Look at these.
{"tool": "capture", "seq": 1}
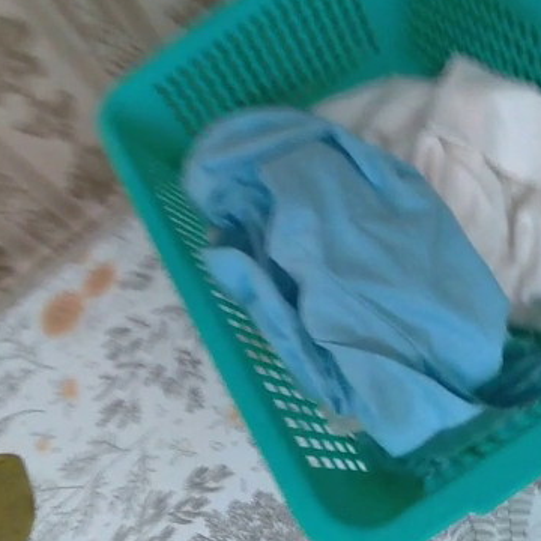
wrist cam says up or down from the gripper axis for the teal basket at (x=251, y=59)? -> Up
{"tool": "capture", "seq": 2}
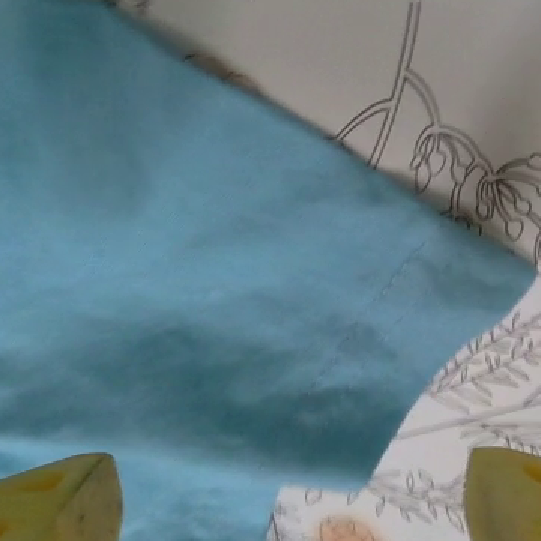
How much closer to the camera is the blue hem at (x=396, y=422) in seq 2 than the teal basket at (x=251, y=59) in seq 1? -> 30.1 cm
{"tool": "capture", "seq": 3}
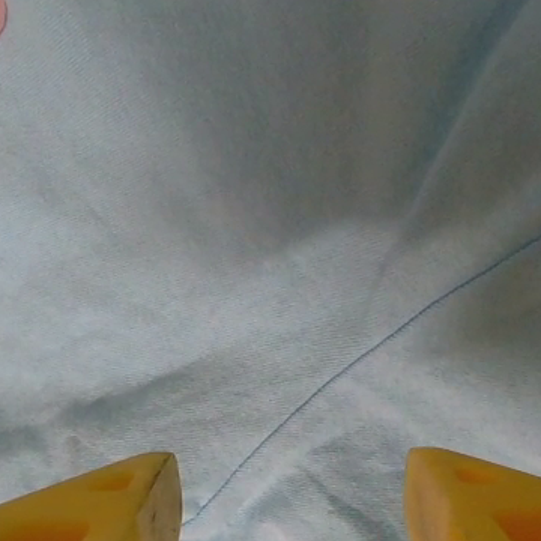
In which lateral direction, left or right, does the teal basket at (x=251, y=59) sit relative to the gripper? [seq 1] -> Left
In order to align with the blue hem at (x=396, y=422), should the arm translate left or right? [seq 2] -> Right
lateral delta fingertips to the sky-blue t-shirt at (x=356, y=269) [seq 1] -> 3.3 cm to the right
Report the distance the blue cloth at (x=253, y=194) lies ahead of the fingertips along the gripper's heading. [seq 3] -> Around 4.6 cm
